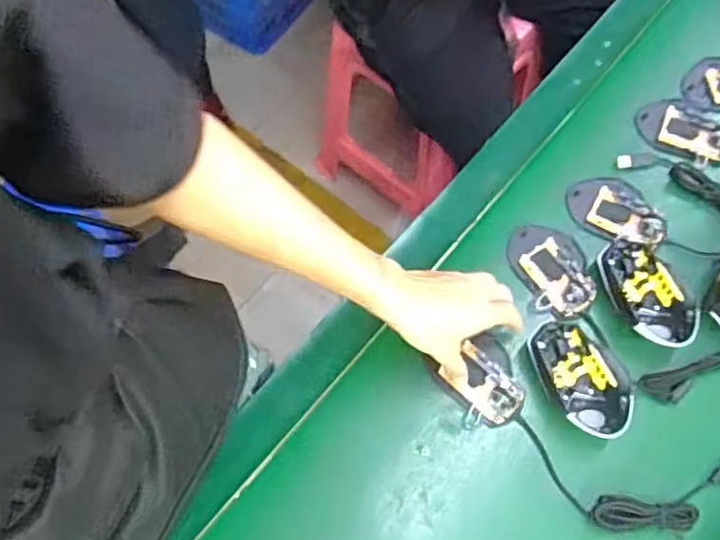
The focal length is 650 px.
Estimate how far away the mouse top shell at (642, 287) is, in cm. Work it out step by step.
Edge pixels: (608, 243), (685, 347)
Real size ≈ 13.1 cm
Size in pixels = √((685 − 608)² + (347 − 243)²) = 129 px
Distance from the camera = focal length × real size ÷ size in pixels = 650 × 13.1 ÷ 129 = 66.0 cm
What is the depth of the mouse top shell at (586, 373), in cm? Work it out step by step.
Edge pixels: (540, 326), (626, 431)
Real size ≈ 13.1 cm
Size in pixels = √((626 − 540)² + (431 − 326)²) = 136 px
Distance from the camera = focal length × real size ÷ size in pixels = 650 × 13.1 ÷ 136 = 62.6 cm
